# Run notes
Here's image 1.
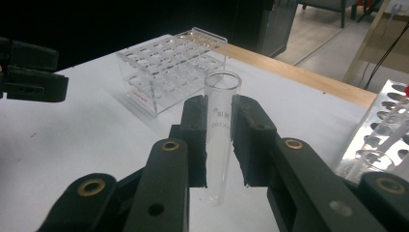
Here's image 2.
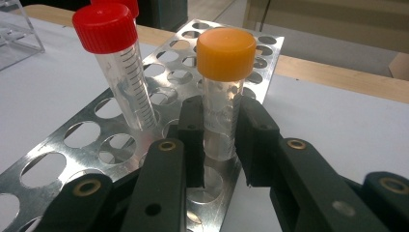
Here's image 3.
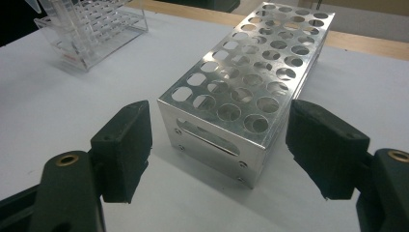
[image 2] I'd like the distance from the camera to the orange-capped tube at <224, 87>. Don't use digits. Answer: Seven centimetres
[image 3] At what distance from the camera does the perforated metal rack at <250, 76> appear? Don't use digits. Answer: Twenty centimetres
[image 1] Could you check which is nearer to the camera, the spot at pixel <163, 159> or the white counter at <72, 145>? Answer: The spot at pixel <163, 159>
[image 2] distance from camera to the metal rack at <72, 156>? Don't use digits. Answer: Ten centimetres
